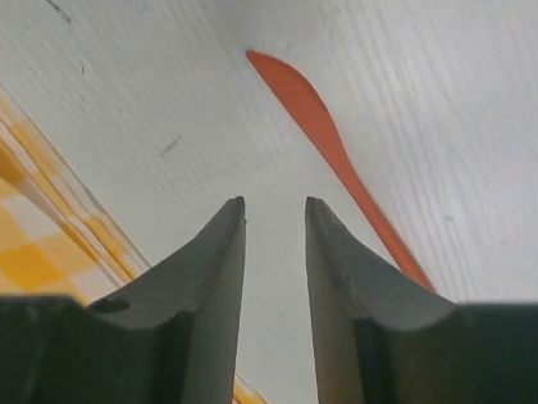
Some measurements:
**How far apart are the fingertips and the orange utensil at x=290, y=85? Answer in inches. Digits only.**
2.6

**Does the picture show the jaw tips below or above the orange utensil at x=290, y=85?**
below

